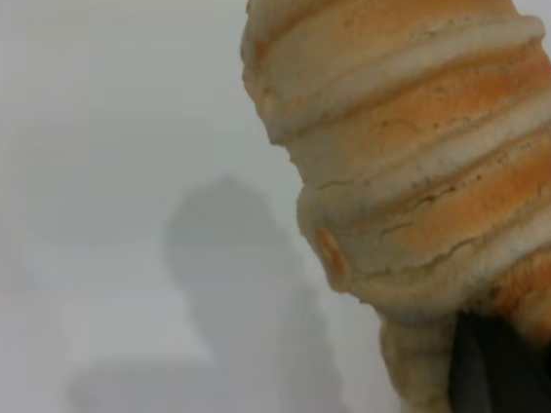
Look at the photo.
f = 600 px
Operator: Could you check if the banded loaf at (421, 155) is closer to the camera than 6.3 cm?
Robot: No
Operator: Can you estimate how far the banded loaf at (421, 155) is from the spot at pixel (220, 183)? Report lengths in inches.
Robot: 9.6 in
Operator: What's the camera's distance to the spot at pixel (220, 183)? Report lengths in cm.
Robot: 34.3 cm
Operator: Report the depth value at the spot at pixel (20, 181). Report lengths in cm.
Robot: 32.3 cm
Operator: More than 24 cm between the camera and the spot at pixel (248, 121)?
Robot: Yes
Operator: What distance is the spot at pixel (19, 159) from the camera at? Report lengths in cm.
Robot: 32.8 cm
